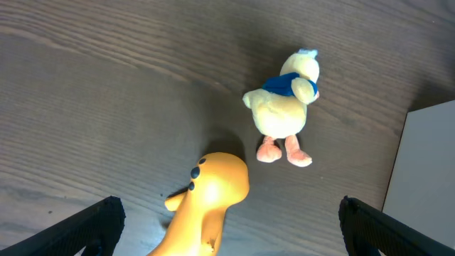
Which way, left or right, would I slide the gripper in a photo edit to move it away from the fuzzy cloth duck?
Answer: left
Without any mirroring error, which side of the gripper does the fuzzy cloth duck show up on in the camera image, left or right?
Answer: right
